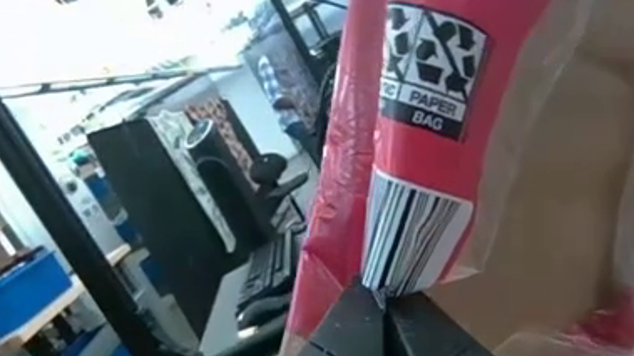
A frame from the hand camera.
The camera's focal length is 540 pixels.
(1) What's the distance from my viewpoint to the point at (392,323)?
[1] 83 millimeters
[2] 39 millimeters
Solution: [1]
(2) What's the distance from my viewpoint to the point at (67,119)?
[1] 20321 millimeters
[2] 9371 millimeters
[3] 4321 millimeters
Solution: [3]
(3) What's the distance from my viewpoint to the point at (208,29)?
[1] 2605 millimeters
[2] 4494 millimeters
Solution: [2]
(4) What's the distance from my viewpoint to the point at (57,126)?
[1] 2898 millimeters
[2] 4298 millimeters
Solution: [2]
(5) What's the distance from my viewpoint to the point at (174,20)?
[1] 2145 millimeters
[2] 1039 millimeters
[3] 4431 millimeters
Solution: [3]
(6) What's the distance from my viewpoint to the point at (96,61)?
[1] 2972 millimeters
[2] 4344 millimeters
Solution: [2]
